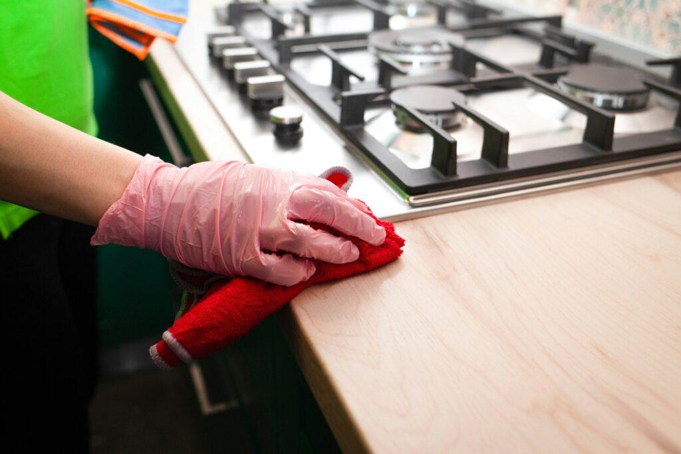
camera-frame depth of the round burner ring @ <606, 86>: 85.9cm.
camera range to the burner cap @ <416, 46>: 97.9cm.
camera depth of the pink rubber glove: 65.9cm.
